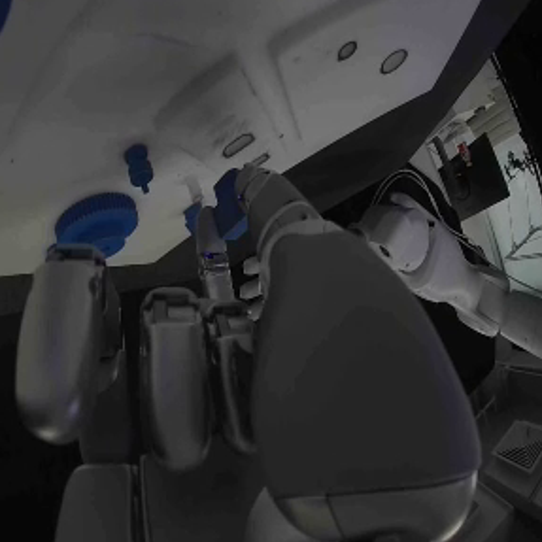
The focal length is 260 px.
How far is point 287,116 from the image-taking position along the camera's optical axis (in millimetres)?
174

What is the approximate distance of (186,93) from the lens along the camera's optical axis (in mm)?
108

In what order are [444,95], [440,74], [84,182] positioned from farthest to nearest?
[444,95]
[440,74]
[84,182]

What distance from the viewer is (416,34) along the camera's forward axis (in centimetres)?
12.2

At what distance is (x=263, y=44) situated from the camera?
0.105m

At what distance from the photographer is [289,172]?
28.7 cm

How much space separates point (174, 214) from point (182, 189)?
4.1 centimetres

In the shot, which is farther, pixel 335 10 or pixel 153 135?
pixel 153 135

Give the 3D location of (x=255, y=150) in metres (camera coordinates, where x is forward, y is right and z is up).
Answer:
(0.182, -0.011, 0.072)

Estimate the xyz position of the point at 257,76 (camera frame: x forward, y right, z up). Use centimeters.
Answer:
(12.4, -0.7, 8.6)

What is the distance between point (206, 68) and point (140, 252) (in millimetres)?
213

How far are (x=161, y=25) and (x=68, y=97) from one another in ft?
0.143

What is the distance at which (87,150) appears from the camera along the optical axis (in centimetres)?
10.3

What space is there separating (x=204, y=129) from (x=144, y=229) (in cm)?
12.7

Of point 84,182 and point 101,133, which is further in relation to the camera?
point 84,182

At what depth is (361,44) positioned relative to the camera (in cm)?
11.7

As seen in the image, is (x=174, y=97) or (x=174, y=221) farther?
(x=174, y=221)

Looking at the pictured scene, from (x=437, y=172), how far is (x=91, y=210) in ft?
5.820

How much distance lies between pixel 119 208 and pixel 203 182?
0.249 ft

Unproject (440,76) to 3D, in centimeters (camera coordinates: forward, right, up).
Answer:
(20.8, 18.4, 16.9)

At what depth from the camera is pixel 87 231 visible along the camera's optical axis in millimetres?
140

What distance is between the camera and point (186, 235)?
0.299 metres

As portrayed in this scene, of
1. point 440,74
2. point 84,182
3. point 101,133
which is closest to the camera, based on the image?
point 101,133
